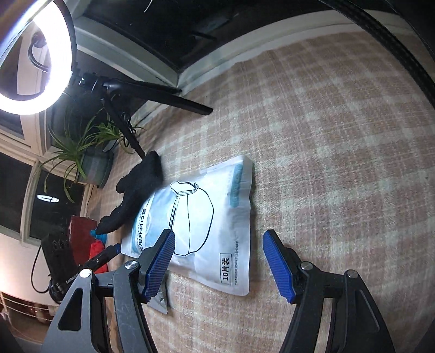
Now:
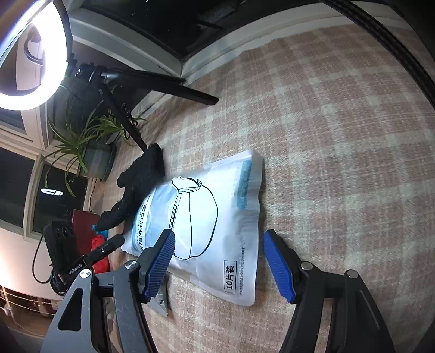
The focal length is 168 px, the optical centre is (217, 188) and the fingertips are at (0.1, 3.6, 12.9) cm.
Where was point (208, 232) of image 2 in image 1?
[205, 229]
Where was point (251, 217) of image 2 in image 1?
[242, 214]
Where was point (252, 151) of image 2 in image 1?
[244, 157]
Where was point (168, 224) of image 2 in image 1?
[168, 224]
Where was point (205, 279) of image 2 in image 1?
[202, 272]
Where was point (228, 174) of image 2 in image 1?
[222, 177]
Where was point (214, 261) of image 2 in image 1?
[211, 254]
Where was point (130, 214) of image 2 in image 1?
[129, 218]
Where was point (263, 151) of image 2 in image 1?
[253, 157]
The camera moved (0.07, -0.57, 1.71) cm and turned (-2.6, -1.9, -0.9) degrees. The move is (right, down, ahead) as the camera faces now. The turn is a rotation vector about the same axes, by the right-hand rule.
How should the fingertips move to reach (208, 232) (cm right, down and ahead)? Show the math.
In image 1: (205, 229)
Lens distortion: too large to triangulate
Depth by eye ≈ 12.7 cm
Right of the camera = (x - centre x) × depth / focal length = (208 - 217) × 12.7 / 168 = -0.7 cm
Down from the camera = (y - centre y) × depth / focal length = (232 - 188) × 12.7 / 168 = 3.3 cm
Offset = (right, down, depth) - fingertips = (-0.7, 3.3, 12.7) - (0.1, 3.6, 12.9) = (-0.8, -0.3, -0.2) cm
If I closed now, would that point be between the fingertips? yes
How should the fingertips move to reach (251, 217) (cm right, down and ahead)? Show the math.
In image 1: (242, 214)
Lens distortion: small
Without the rotation = (242, 214) rotated by (2.6, 1.9, 0.9) degrees = (247, 207)
Disparity in y = 207 - 217 = -10 px
Pixels from centre = 207 - 188 = 19 px
Depth = (focal length × move down - pixels from centre × move ahead) / disparity = (168 × (-0.57) - 19 × 1.71) / (-10) = (-95.76 - 32.49) / (-10) = -128.25 / (-10) = 12.8 cm
Right of the camera = (x - centre x) × depth / focal length = (251 - 217) × 12.8 / 168 = 2.6 cm
Down from the camera = (y - centre y) × depth / focal length = (217 - 188) × 12.8 / 168 = 2.2 cm
Offset = (right, down, depth) - fingertips = (2.6, 2.2, 12.8) - (0.1, 3.6, 12.9) = (2.5, -1.4, -0.1) cm
If I closed now, would that point be between the fingertips? maybe
